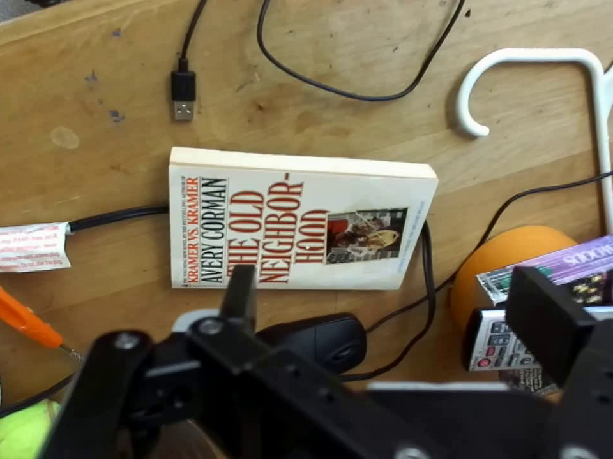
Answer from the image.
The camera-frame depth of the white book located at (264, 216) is 32 centimeters.
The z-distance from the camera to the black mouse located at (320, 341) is 38 centimeters.
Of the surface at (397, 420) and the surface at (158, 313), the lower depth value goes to the surface at (397, 420).
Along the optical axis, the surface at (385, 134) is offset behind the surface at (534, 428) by 25 centimeters.
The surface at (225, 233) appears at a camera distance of 32 centimeters.
